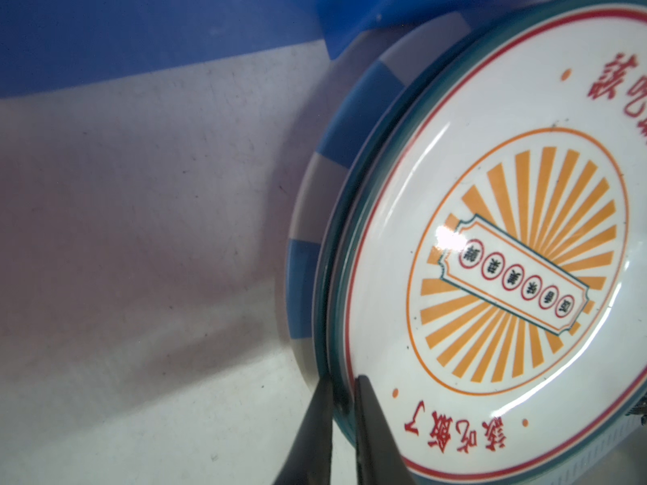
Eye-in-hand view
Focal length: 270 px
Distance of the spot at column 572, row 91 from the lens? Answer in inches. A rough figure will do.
Estimated at 4 inches.
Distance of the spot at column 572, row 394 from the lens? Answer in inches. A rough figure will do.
Estimated at 6 inches.
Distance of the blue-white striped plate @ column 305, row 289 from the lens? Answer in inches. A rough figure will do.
Estimated at 4 inches.
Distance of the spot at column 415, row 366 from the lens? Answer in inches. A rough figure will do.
Estimated at 5 inches.
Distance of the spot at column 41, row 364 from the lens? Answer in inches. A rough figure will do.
Estimated at 4 inches.
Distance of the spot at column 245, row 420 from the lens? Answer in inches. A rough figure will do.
Estimated at 5 inches.
